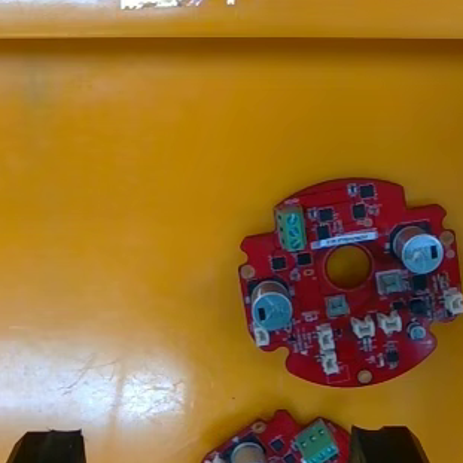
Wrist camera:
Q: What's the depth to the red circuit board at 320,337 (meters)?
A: 0.248 m
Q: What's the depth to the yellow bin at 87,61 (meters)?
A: 0.229 m
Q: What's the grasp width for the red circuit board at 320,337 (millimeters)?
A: 92 mm
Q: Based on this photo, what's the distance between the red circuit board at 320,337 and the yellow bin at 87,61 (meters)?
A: 0.149 m
